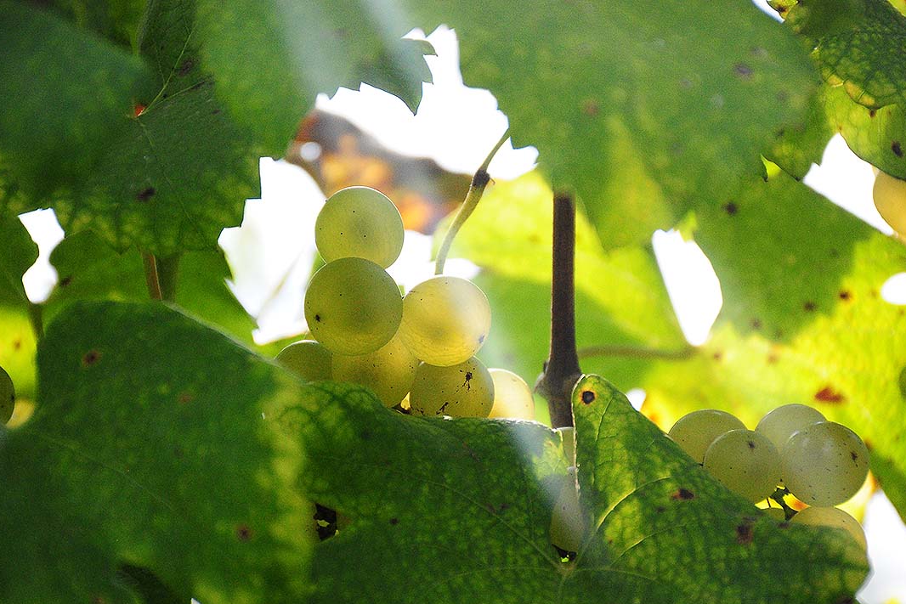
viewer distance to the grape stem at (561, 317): 8.7 inches
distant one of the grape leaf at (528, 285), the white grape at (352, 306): the grape leaf
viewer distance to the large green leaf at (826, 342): 11.0 inches
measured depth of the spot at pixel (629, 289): 12.0 inches
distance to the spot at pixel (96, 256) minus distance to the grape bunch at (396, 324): 1.5 inches
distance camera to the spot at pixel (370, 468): 7.2 inches
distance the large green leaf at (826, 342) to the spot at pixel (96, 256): 5.6 inches
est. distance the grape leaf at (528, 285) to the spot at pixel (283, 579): 6.0 inches
